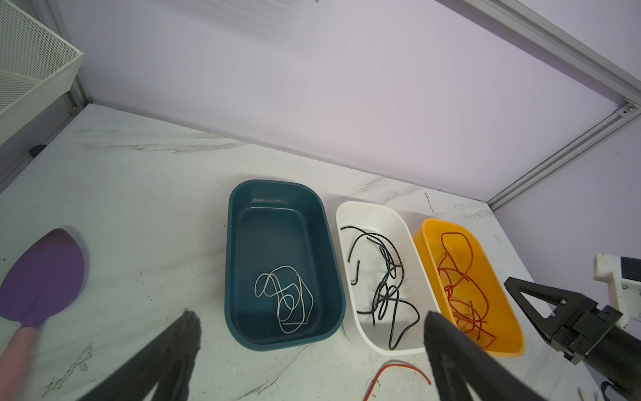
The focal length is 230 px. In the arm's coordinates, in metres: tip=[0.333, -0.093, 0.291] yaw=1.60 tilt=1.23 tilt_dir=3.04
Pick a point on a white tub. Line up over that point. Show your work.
White tub: at (372, 218)
Going straight down, the gripper lands at: (239, 389)
Gap right in the image ≈ 0.218 m
Gap up in the image ≈ 0.270 m
Image right, in the arm's axes = (cos(yaw), sin(yaw)) = (cos(1.60), sin(1.60)) = (-0.029, 1.000)
Image up, in the arm's axes = (-sin(yaw), cos(yaw)) = (-1.000, -0.029)
Move = gap right · image right + gap up · image up = 0.218 · (-0.029, 1.000) + 0.270 · (-1.000, -0.029) = (-0.276, 0.210) m
Target = tip + move = (0.333, -0.093) + (-0.276, 0.210) = (0.057, 0.117) m
Distance to move = √((-0.276)² + 0.210²) = 0.347 m
Lined up already (within 0.02 m)? 0.347 ≥ 0.02, so no
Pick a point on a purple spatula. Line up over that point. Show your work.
Purple spatula: at (50, 281)
Going straight down, the gripper lands at: (239, 389)
Gap right in the image ≈ -0.243 m
Gap up in the image ≈ 0.090 m
Image right, in the arm's axes = (cos(yaw), sin(yaw)) = (cos(1.60), sin(1.60)) = (-0.029, 1.000)
Image up, in the arm's axes = (-sin(yaw), cos(yaw)) = (-1.000, -0.029)
Move = gap right · image right + gap up · image up = -0.243 · (-0.029, 1.000) + 0.090 · (-1.000, -0.029) = (-0.083, -0.246) m
Target = tip + move = (0.333, -0.093) + (-0.083, -0.246) = (0.250, -0.339) m
Distance to move = √((-0.083)² + (-0.246)²) = 0.260 m
Lined up already (within 0.02 m)? 0.260 ≥ 0.02, so no
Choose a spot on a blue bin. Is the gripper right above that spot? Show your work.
Blue bin: at (279, 227)
Going straight down, the gripper lands at: (239, 389)
Gap right in the image ≈ 0.025 m
Gap up in the image ≈ 0.222 m
Image right, in the arm's axes = (cos(yaw), sin(yaw)) = (cos(1.60), sin(1.60)) = (-0.029, 1.000)
Image up, in the arm's axes = (-sin(yaw), cos(yaw)) = (-1.000, -0.029)
Move = gap right · image right + gap up · image up = 0.025 · (-0.029, 1.000) + 0.222 · (-1.000, -0.029) = (-0.223, 0.019) m
Target = tip + move = (0.333, -0.093) + (-0.223, 0.019) = (0.110, -0.074) m
Distance to move = √((-0.223)² + 0.019²) = 0.224 m
Lined up (within 0.02 m)? 0.224 ≥ 0.02, so no
